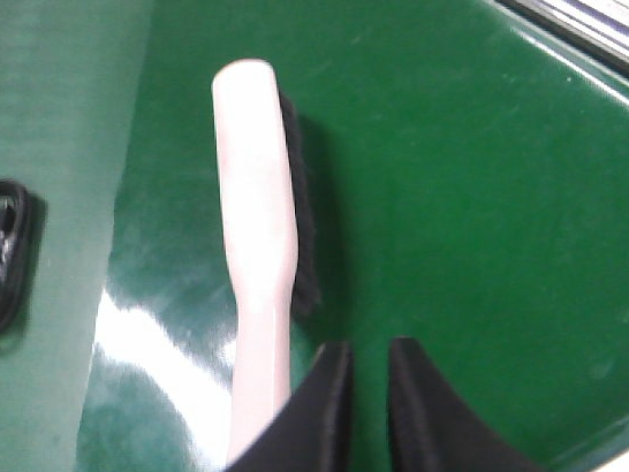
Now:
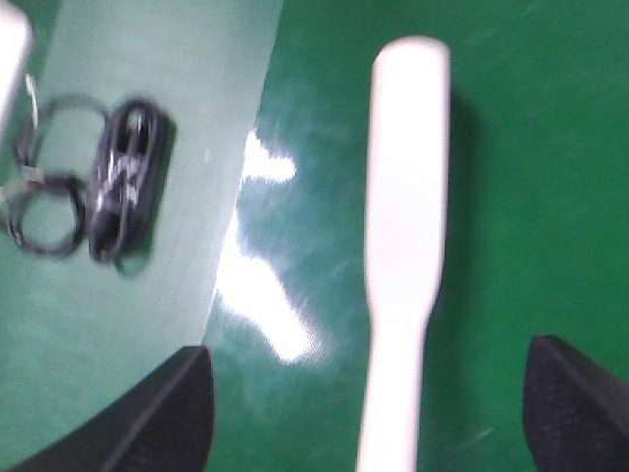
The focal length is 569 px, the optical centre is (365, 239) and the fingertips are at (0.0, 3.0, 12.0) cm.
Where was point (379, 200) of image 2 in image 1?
[228, 194]
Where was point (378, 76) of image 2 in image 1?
[216, 95]
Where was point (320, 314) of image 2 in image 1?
[205, 342]
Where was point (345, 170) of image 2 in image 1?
[211, 205]
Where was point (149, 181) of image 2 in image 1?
[18, 256]
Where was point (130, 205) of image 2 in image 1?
out of view
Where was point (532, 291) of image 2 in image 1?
[408, 263]
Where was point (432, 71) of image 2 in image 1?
[261, 78]
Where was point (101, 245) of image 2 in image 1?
out of view
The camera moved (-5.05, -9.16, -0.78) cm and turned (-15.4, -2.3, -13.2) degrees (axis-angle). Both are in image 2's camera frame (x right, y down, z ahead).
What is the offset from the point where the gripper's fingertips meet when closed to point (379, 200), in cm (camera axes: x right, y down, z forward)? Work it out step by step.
Match in image 1: (228, 194)
Lens distortion: small
With the camera's turn undone = (228, 194) rotated by (15.4, 2.3, 13.2) degrees = (276, 5)
Parallax in y = 5 - 200 = -195 px
Pixels from centre = 5 - 239 = -234 px
Depth = (focal length * move down - pixels from centre * move ahead) / parallax = (569 * (-9.16) - (-234) * (-0.78)) / (-195) = (-5212.04 - 182.52) / (-195) = -5394.56 / (-195) = 27.7 cm
Right of the camera = (x - centre x) * depth / focal length = (379 - 365) * 27.7 / 569 = 0.7 cm
Down from the camera = (y - centre y) * depth / focal length = (200 - 239) * 27.7 / 569 = -1.9 cm
From the fingertips = (right, down, depth) - fingertips = (0.7, -1.9, 27.7) - (0.0, 3.0, 12.0) = (0.7, -4.9, 15.7) cm
Would closing now pinch that exact spot? no
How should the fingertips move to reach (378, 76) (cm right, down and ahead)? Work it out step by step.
Match in image 1: (216, 95)
Lens distortion: small
With the camera's turn undone = (216, 95) rotated by (15.4, 2.3, 13.2) degrees = (283, -114)
Parallax in y = -114 - 76 = -190 px
Pixels from centre = -114 - 239 = -353 px
Depth = (focal length * move down - pixels from centre * move ahead) / parallax = (569 * (-9.16) - (-353) * (-0.78)) / (-190) = (-5212.04 - 275.34) / (-190) = -5487.38 / (-190) = 28.9 cm
Right of the camera = (x - centre x) * depth / focal length = (378 - 365) * 28.9 / 569 = 0.7 cm
Down from the camera = (y - centre y) * depth / focal length = (76 - 239) * 28.9 / 569 = -8.3 cm
From the fingertips = (right, down, depth) - fingertips = (0.7, -8.3, 28.9) - (0.0, 3.0, 12.0) = (0.7, -11.3, 16.9) cm
Would closing now pinch that exact spot? no
